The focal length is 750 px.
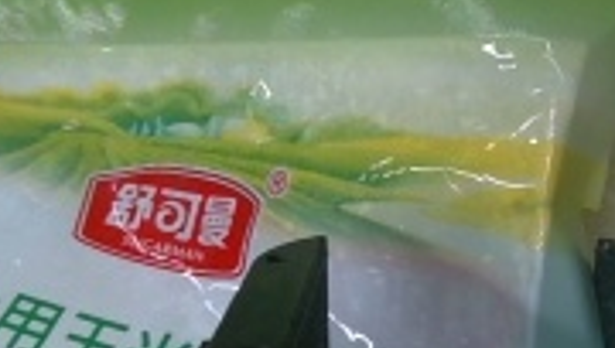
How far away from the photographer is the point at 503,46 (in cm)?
10.7

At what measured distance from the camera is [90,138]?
157mm

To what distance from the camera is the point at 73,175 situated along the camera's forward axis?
0.155m

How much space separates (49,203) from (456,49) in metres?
0.090

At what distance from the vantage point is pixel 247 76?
0.448ft

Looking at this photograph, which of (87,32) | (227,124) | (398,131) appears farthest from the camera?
(87,32)

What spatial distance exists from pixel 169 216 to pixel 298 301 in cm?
6.1

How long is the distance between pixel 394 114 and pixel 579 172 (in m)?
0.030

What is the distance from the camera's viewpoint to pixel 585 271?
3.71 inches

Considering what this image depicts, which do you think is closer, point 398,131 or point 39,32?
point 398,131

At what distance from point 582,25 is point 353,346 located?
0.189ft

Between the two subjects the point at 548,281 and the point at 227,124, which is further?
the point at 227,124

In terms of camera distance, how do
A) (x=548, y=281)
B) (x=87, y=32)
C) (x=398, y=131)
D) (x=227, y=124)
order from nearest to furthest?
(x=548, y=281)
(x=398, y=131)
(x=227, y=124)
(x=87, y=32)

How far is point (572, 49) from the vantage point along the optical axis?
0.102 m

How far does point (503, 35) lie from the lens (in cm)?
10.7

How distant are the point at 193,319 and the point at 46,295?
0.141ft

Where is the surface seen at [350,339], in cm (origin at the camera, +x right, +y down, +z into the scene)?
(0.6, 2.4, 10.6)

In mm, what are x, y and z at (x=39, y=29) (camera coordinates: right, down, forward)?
(-58, -31, 174)

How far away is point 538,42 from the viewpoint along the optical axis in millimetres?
104

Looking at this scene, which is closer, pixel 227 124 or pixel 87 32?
pixel 227 124

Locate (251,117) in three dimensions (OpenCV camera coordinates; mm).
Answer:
(-9, -10, 134)

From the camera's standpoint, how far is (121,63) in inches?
6.20

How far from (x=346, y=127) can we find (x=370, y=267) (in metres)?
0.024
